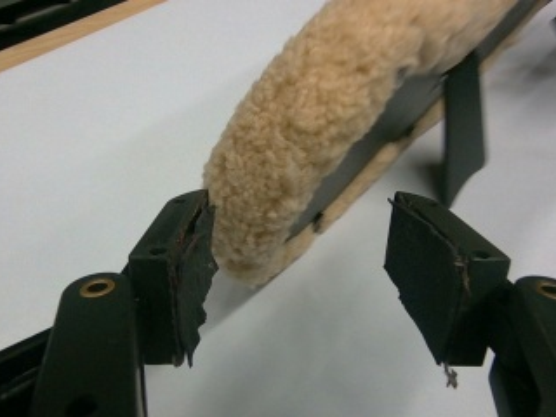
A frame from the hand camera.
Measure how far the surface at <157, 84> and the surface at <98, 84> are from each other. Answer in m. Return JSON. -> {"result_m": 0.051}
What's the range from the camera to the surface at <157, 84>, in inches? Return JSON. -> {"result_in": 11.9}
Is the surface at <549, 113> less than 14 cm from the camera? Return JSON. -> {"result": false}
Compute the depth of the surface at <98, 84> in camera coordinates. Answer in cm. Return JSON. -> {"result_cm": 30.6}
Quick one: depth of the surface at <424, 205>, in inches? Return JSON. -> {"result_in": 3.6}
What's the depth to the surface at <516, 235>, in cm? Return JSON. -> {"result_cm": 19.9}
